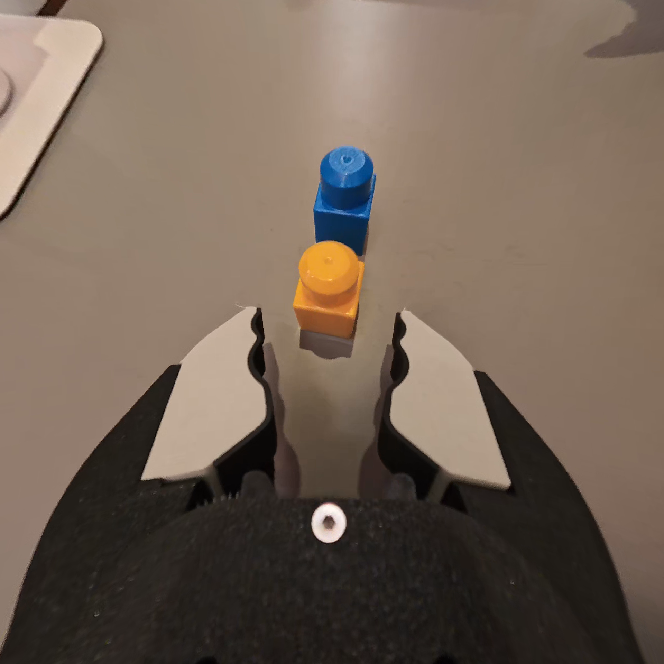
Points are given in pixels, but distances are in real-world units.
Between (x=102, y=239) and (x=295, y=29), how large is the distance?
25.5 centimetres

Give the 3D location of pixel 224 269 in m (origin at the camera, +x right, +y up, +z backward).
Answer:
(-0.070, 0.041, -0.183)

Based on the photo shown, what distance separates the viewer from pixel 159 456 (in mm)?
63

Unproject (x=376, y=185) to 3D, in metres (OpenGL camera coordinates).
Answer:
(0.033, 0.107, -0.204)

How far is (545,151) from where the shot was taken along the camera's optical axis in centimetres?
21.3

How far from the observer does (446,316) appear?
17.4cm

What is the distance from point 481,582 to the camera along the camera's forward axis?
0.043 meters

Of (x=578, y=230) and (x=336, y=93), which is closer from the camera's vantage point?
(x=578, y=230)

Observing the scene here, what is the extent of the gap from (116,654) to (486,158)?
0.938 feet

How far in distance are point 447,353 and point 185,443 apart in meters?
0.083

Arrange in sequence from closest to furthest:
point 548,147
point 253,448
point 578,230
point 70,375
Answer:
point 253,448
point 70,375
point 578,230
point 548,147

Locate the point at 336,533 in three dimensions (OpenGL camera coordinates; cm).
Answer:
(0.1, -3.8, -5.2)

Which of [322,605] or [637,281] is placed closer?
[322,605]

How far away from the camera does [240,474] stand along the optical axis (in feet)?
0.221

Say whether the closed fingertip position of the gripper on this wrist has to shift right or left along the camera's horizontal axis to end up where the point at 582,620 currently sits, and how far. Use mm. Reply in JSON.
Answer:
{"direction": "right", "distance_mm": 39}

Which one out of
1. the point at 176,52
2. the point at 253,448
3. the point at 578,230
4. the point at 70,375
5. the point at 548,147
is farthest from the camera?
the point at 176,52

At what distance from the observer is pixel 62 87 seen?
22.7 centimetres

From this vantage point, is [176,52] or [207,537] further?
[176,52]

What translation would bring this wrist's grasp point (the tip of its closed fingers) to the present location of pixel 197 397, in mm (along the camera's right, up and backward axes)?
(-37, -28, 66)

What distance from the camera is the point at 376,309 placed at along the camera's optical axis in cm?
17.6

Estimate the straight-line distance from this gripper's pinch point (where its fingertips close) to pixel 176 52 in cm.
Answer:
29.3

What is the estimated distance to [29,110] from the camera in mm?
219

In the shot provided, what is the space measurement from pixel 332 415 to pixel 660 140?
32.7 centimetres

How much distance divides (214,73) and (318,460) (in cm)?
31.8

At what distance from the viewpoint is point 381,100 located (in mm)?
229

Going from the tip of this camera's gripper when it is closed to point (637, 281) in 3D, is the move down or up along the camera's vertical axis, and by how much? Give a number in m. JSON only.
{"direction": "up", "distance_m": 0.023}

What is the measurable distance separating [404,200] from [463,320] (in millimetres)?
96
